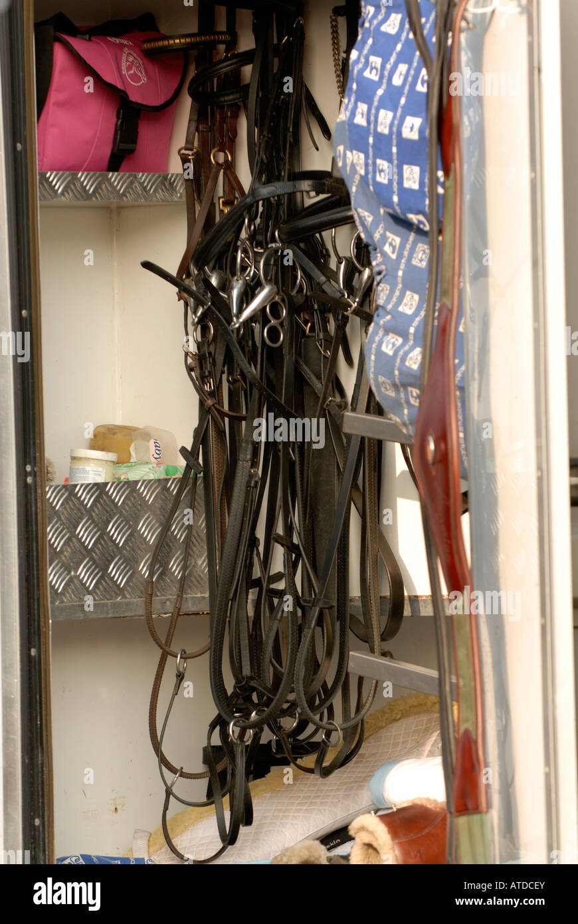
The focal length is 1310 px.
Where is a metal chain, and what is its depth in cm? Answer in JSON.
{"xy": [337, 54], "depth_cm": 205.7}
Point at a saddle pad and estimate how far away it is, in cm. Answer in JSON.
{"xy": [311, 798], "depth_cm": 209.4}
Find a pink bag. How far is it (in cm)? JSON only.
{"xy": [105, 97], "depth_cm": 213.5}
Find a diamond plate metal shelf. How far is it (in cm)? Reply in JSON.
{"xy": [120, 550], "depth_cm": 209.7}
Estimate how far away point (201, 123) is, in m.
2.177
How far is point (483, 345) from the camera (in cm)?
135.9
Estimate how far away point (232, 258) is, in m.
2.048
